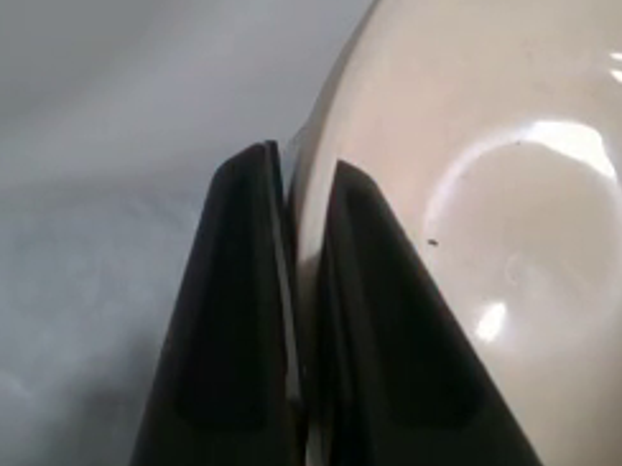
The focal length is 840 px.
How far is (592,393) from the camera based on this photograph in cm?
18.5

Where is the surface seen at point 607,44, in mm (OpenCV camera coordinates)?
(59, -38, 171)

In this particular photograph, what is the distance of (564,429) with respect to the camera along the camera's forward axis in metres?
0.183

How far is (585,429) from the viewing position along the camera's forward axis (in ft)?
0.602

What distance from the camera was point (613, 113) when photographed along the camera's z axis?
17.9 cm

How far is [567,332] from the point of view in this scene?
0.184m

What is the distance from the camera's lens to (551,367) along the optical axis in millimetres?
183

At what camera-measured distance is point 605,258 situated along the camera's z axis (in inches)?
7.29

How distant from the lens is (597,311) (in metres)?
0.186

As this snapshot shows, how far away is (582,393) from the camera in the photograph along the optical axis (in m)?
0.185
